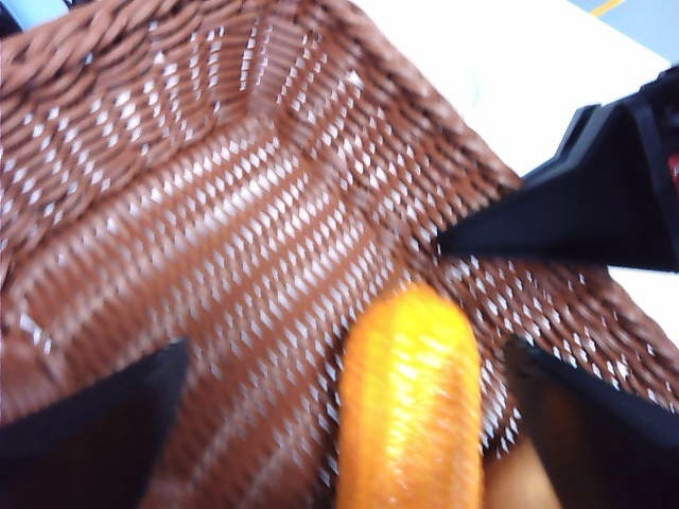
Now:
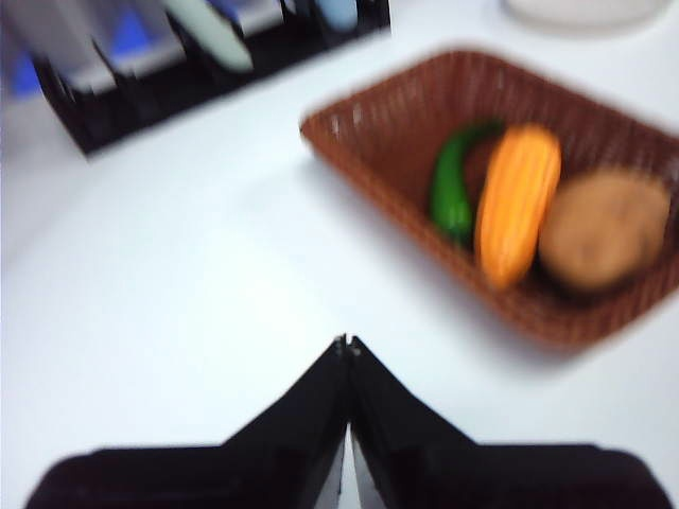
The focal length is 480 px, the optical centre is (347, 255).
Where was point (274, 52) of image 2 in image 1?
out of view
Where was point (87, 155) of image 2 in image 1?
out of view
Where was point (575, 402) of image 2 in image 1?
out of view
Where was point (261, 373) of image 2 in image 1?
out of view
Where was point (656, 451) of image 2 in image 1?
out of view
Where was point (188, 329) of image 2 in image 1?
out of view
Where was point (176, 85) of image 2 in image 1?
out of view
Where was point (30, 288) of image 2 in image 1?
out of view
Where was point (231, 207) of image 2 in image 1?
out of view
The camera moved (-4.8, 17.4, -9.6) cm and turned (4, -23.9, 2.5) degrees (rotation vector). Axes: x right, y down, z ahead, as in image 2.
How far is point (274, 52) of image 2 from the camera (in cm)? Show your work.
In image 1: out of view, so can't triangulate
Depth ≈ 55.8 cm
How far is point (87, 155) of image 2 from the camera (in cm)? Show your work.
In image 1: out of view, so can't triangulate
Depth ≈ 51.0 cm
